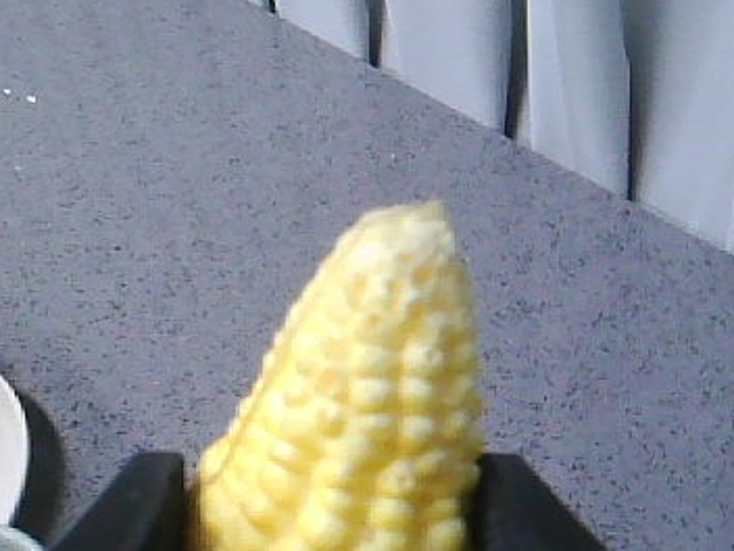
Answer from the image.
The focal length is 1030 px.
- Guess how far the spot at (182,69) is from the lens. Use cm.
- I'd say 73.3 centimeters.
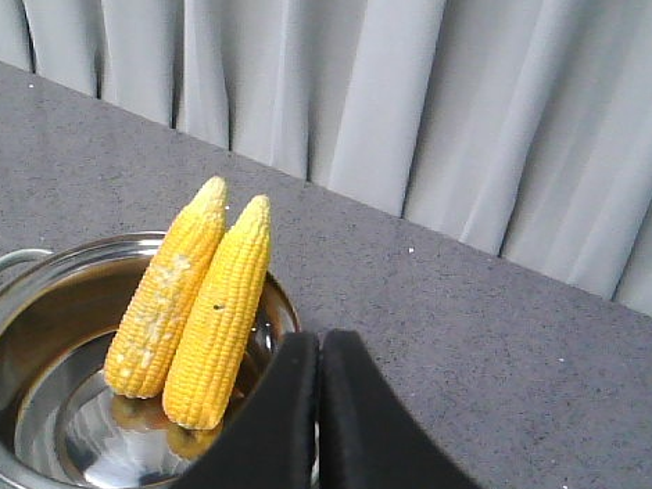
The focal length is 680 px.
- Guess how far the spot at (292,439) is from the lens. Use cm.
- I'd say 8.1 centimeters.
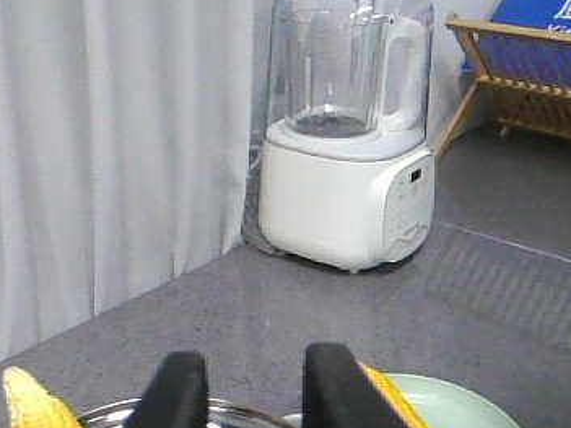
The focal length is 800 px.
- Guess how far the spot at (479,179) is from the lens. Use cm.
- I'd say 141.0 centimeters.
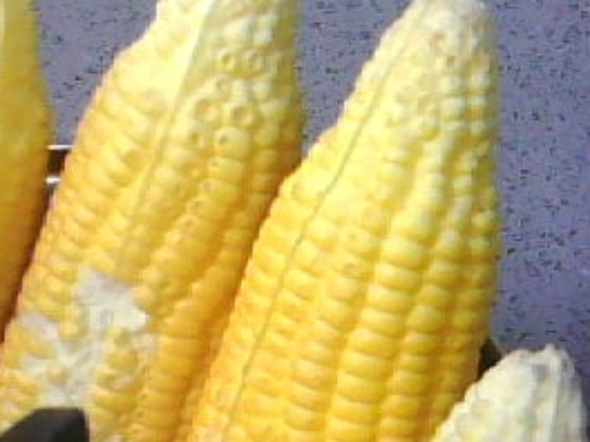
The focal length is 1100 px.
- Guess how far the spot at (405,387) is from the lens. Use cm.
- I'd say 17.3 centimeters.
